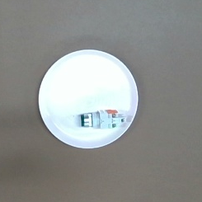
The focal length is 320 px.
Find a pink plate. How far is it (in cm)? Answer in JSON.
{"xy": [67, 86], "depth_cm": 60.5}
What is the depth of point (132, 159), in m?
0.628
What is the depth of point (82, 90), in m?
0.606
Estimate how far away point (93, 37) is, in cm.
59.4
